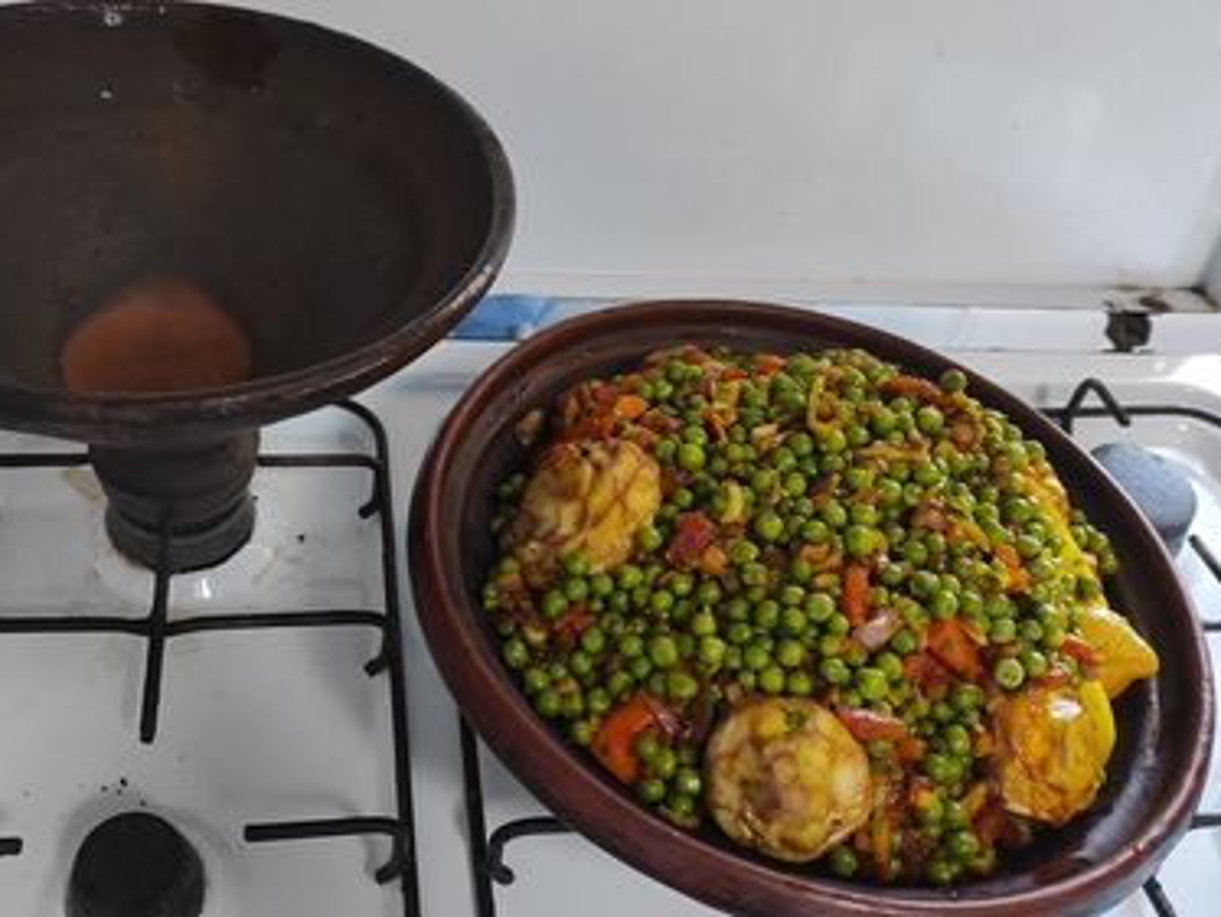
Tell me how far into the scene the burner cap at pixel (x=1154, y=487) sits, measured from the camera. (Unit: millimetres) The depth is 804 millimetres.
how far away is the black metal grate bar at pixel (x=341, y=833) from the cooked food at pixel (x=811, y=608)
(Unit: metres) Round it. Straight line: 0.19 metres.
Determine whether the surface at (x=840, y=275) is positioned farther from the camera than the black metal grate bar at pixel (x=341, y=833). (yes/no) yes
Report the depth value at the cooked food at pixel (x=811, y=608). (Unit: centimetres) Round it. The camera is 64 centimetres from the cooked food at pixel (x=811, y=608).
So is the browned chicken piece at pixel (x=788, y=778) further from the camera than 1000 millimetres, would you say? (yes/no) no
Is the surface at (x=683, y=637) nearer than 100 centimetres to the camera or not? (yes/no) yes
